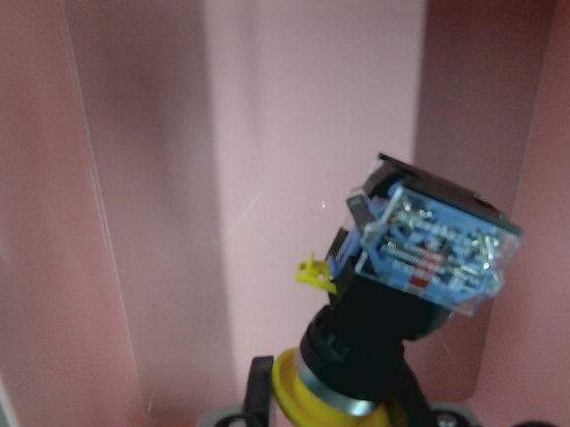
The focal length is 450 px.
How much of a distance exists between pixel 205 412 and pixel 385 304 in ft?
0.742

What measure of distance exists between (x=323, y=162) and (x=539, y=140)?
0.107 metres

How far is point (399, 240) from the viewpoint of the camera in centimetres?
10.0

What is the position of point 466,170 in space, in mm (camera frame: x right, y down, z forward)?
(93, -22, 232)

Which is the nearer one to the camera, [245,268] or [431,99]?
[431,99]

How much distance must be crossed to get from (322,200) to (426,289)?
13.6 centimetres

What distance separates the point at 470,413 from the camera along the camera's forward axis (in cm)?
11.6

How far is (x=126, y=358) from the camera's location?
262 mm

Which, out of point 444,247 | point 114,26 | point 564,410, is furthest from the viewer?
point 564,410

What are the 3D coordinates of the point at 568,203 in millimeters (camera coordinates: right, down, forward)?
(132, -5, 208)

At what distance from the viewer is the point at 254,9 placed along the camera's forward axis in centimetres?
19.8

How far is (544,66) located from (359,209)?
159 millimetres

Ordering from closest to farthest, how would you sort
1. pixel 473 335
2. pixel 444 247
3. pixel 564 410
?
pixel 444 247
pixel 564 410
pixel 473 335

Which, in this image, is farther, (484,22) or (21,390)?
(484,22)

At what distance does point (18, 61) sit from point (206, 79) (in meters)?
0.074

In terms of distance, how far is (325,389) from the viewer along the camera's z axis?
0.384 feet

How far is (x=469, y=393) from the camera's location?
0.979ft

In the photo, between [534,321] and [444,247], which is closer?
[444,247]

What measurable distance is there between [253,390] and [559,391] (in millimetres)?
177

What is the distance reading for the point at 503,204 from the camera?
0.241 metres

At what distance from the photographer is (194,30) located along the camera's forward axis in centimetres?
20.0

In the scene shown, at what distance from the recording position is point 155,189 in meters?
0.229

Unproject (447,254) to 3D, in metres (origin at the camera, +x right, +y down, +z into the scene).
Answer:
(0.036, 0.009, 0.099)
